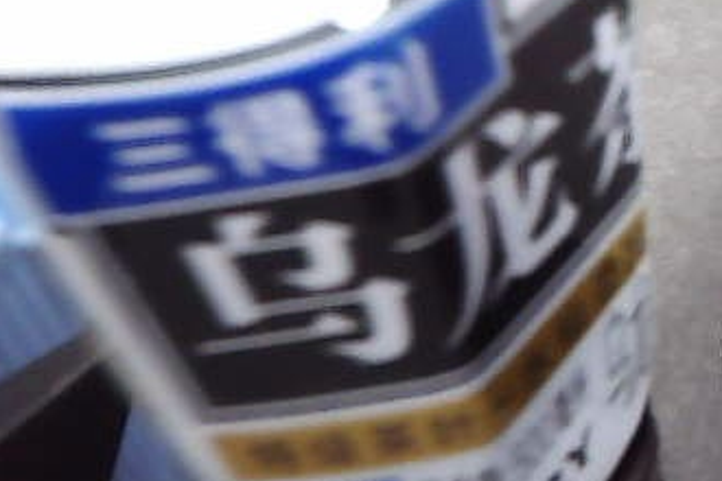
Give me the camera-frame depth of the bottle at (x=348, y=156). I'd say 2.2 in.
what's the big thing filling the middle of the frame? a labelled drink bottle
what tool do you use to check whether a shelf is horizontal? a spirit level
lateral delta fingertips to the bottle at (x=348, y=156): It's 0.2 in left.
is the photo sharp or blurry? blurry
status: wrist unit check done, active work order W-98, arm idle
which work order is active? W-98
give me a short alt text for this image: Blurry close-up of a label with Chinese text
